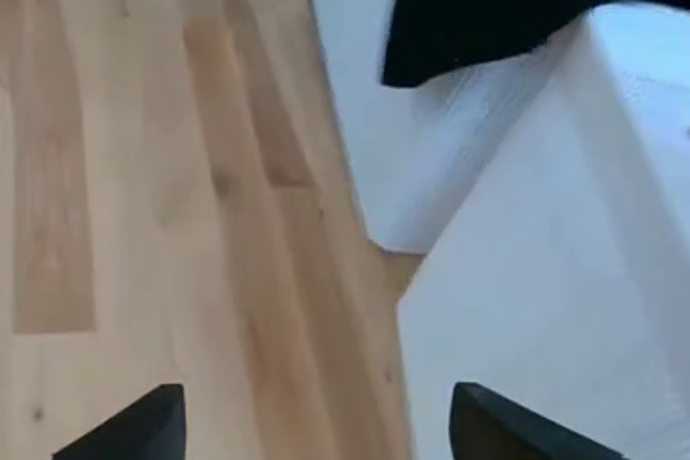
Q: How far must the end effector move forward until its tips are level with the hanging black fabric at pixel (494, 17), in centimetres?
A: 20.5
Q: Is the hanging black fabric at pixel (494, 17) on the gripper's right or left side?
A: right
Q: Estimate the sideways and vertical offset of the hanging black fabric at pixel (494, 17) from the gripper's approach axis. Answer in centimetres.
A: 9.6 right; 8.5 up
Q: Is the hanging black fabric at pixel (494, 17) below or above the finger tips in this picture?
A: above
